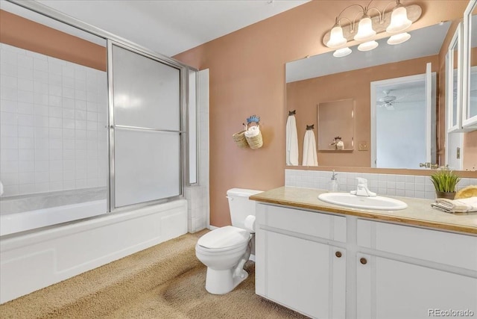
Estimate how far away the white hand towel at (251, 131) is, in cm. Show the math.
Edges: (244, 134), (259, 129)
Actual span ≈ 15.9 cm
Apparent span = √((259 - 244)² + (134 - 129)²) = 16 px
Focal length ≈ 220 px
Depth = focal length · actual span / apparent span = 220 · 15.9 / 16 = 218.6 cm
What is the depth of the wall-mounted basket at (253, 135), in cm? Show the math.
Edges: (250, 126), (258, 148)
Actual span ≈ 23.6 cm
Apparent span = √((258 - 250)² + (148 - 126)²) = 23 px
Depth = focal length · actual span / apparent span = 220 · 23.6 / 23 = 225.7 cm
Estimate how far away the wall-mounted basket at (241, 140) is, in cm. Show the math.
Edges: (240, 131), (244, 148)
Actual span ≈ 18.2 cm
Apparent span = √((244 - 240)² + (148 - 131)²) = 17 px
Depth = focal length · actual span / apparent span = 220 · 18.2 / 17 = 235.5 cm
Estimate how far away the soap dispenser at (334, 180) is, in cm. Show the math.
Edges: (333, 169), (333, 192)
Actual span ≈ 17.8 cm
Apparent span = 192 - 169 = 23 px
Depth = focal length · actual span / apparent span = 220 · 17.8 / 23 = 170.3 cm
